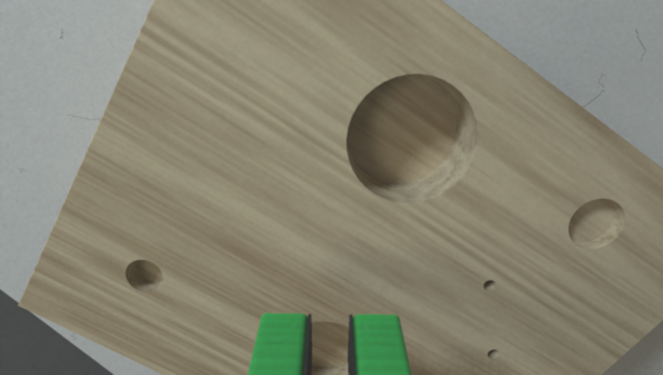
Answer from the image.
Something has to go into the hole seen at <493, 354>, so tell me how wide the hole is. 5 mm
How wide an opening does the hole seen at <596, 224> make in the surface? 19 mm
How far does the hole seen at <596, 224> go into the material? 5 mm
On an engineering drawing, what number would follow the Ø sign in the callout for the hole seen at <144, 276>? 14 mm
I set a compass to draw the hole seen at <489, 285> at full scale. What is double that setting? 5 mm
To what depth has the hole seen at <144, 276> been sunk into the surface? 7 mm
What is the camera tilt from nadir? 18°
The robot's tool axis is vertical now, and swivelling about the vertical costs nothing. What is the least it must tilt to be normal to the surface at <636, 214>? 0°
